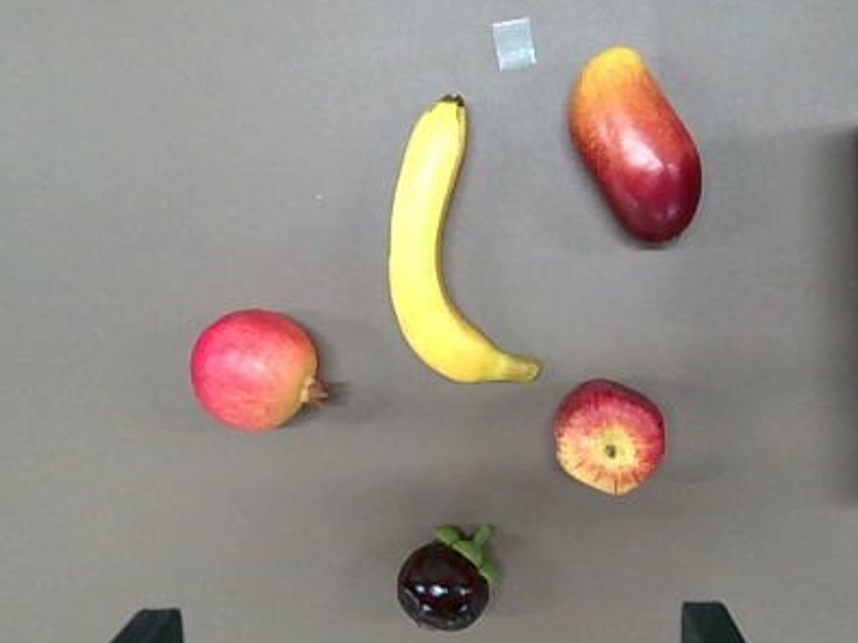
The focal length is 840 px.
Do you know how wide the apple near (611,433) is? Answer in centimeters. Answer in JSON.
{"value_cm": 7.0}
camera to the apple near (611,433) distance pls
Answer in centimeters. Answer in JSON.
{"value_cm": 51.1}
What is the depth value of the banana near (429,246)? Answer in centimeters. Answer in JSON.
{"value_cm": 53.5}
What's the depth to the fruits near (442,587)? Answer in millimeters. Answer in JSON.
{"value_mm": 539}
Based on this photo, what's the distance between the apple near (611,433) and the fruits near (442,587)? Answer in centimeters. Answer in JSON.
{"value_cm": 14.9}
